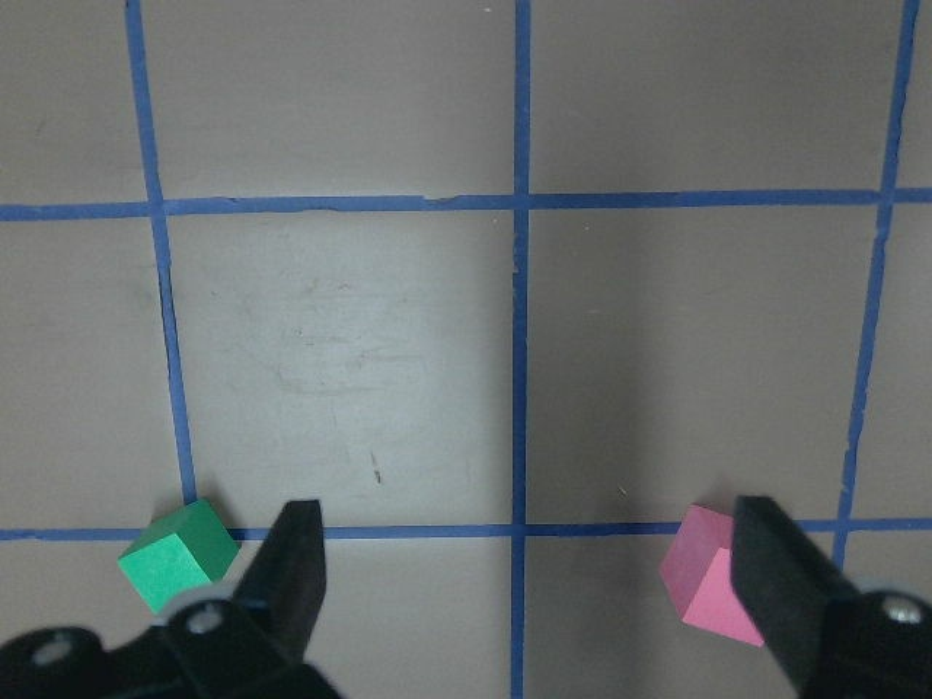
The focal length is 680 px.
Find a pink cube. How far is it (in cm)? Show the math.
Pixel: (696, 564)
Edges: (687, 509), (718, 632)
Span in the image = √((718 - 687)² + (632 - 509)²) = 127 px
Actual span ≈ 8.3 cm
Depth = focal length · actual span / span in the image = 680 · 8.3 / 127 = 44.4 cm
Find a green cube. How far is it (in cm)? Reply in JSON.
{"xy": [185, 549], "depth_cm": 45.2}
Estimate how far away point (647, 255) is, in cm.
45.1
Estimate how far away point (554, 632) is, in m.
0.520
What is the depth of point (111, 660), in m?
0.098
